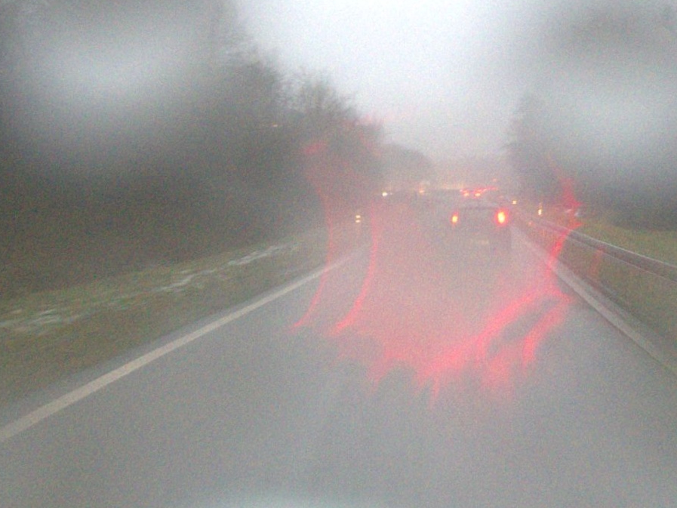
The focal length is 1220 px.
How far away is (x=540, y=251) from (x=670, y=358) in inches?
660

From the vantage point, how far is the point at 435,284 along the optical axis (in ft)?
97.8

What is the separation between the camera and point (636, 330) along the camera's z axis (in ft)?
51.2

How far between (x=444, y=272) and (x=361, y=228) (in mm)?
16147

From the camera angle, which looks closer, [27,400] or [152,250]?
[27,400]

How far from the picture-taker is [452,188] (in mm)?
29733

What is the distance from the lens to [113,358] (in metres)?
12.3

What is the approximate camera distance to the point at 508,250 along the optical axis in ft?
97.0

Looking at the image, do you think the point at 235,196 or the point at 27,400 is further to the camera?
the point at 235,196

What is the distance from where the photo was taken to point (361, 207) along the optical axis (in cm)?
4557

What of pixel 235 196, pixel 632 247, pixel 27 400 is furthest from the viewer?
pixel 235 196

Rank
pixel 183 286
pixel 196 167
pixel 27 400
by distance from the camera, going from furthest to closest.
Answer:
pixel 196 167 > pixel 183 286 > pixel 27 400

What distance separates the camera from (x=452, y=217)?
29.8m

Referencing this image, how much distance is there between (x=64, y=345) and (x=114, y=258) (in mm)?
19000

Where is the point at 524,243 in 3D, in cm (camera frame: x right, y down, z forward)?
(450, -25, 2951)

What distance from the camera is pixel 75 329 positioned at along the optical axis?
48.5 ft

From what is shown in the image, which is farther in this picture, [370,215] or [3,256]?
[370,215]

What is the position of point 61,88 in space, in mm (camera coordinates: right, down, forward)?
(-6682, -3809, 29231)

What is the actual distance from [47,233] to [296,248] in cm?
843

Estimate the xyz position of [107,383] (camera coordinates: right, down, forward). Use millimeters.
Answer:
(-1987, 1055, 10561)

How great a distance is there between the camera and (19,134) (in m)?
28.0

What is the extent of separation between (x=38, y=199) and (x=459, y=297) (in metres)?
10.4

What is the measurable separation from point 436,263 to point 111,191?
31.8 ft
